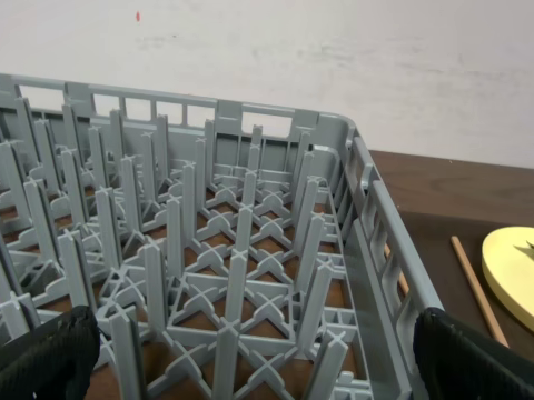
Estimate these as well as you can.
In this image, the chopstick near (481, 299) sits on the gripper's right.
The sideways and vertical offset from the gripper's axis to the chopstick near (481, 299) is 20.9cm to the right and 15.4cm down.
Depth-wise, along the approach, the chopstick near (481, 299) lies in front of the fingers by 18.5cm.
